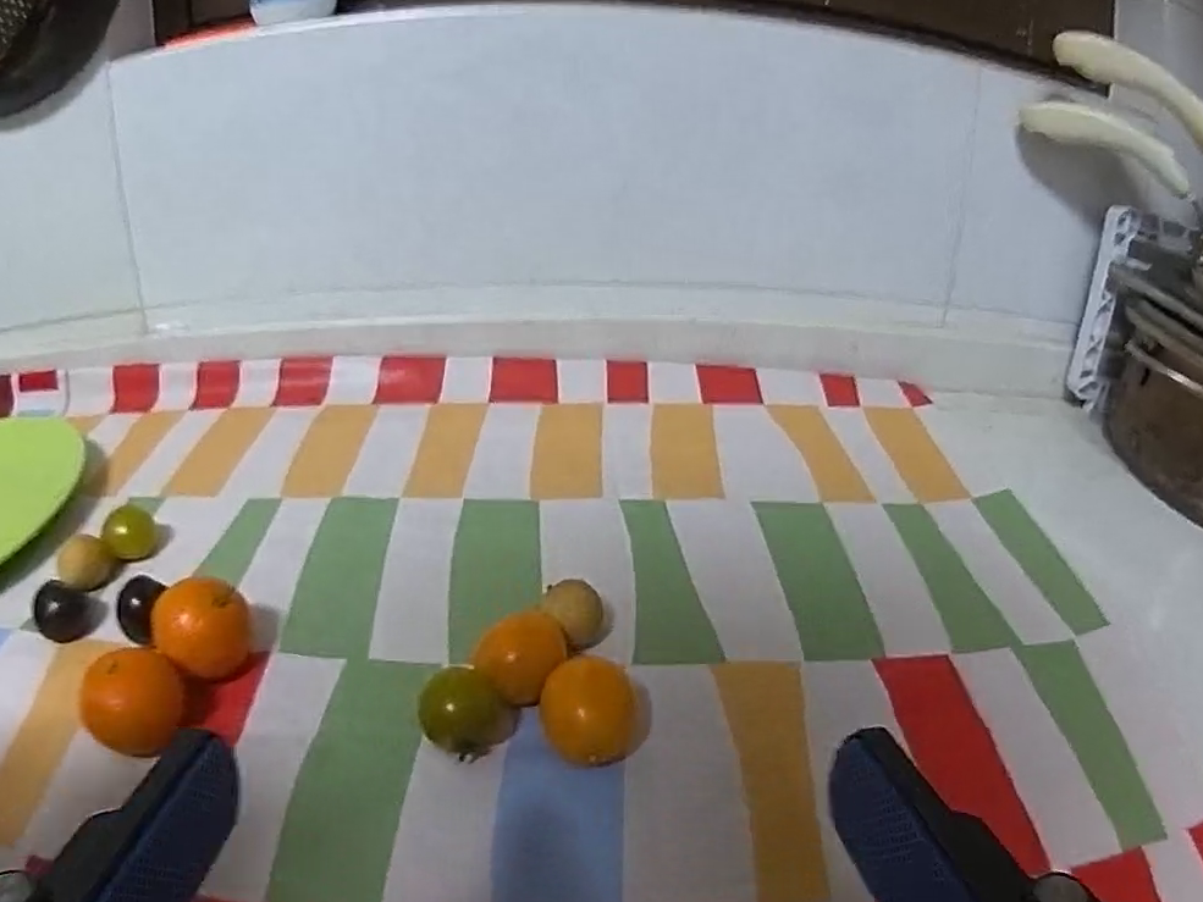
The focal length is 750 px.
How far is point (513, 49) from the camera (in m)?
0.392
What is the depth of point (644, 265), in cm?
47.3
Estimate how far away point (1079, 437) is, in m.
0.444
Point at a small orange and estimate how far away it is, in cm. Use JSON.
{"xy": [132, 689], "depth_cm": 23.1}
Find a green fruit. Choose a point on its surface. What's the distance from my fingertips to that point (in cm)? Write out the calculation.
Where the fingertips would meet: at (540, 720), depth: about 12.9 cm
Green fruit: at (464, 717), depth: about 23.7 cm
Ahead = object depth - fingertip depth = 23.7 - 12.9 = 10.8 cm
Right of the fingertips: about -2.4 cm
Down from the fingertips: about 2.9 cm
Straight-line distance = sqrt(ahead^2 + right^2 + down^2) = sqrt(10.8^2 + (-2.4)^2 + 2.9^2) = 11.4 cm
